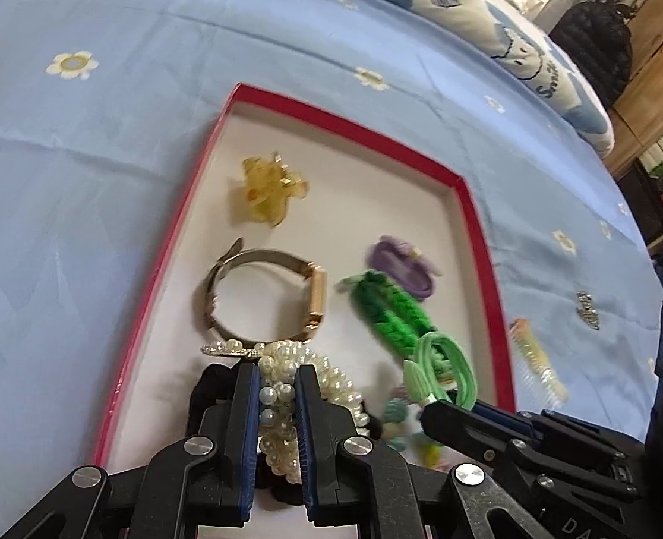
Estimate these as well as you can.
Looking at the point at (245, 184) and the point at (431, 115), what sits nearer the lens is the point at (245, 184).
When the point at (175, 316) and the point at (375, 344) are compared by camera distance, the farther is the point at (375, 344).
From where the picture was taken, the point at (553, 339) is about 31 centimeters away.
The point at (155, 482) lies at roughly 6 centimeters from the camera.
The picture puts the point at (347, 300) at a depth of 21 centimeters.
